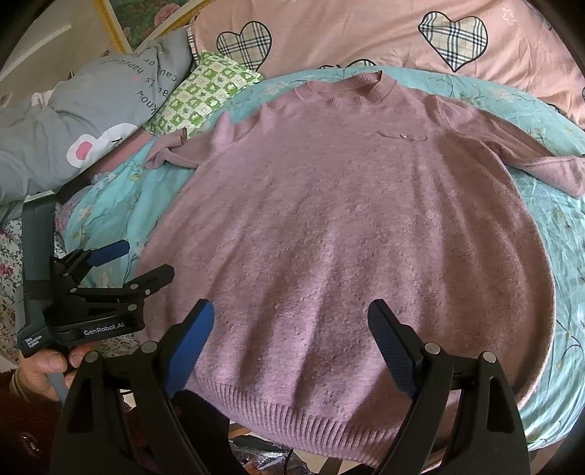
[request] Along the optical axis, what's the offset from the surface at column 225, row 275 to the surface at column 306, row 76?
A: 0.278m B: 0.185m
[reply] A
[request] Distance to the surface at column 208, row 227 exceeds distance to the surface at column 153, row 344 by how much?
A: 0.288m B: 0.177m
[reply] B
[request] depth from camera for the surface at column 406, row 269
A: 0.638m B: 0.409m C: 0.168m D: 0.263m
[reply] C
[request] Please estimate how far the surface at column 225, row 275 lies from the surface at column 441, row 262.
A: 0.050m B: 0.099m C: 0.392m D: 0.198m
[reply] D
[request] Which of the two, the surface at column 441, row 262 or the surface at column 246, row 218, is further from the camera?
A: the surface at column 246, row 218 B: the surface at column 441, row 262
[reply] A
